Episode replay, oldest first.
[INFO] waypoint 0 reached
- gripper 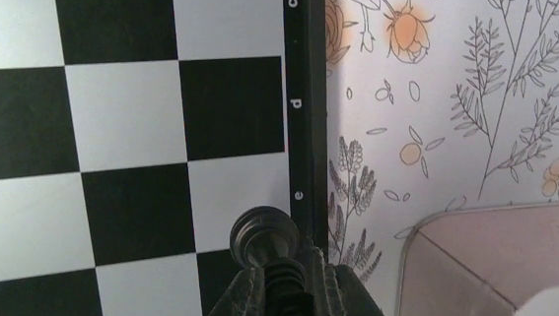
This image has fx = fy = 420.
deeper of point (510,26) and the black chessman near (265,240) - point (510,26)
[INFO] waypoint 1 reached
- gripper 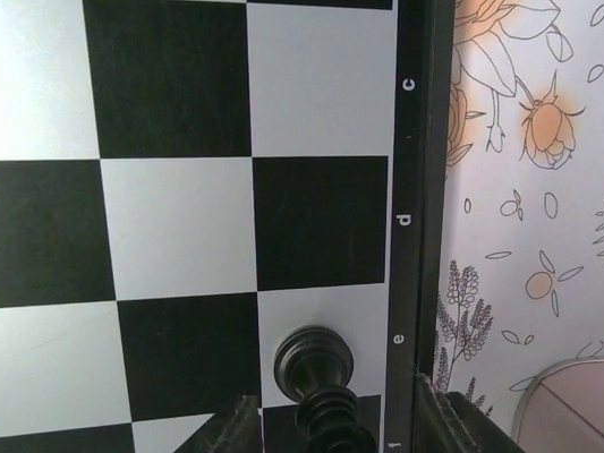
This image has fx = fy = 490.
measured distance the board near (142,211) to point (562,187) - 12 cm
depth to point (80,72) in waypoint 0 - 12 cm
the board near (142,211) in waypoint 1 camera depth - 11 cm
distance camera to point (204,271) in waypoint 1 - 11 cm
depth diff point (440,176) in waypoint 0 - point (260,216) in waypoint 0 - 6 cm
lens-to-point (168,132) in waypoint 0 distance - 13 cm
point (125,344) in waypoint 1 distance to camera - 12 cm
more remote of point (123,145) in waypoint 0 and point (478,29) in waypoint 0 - point (478,29) in waypoint 0
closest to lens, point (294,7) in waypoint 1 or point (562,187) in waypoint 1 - point (294,7) in waypoint 1
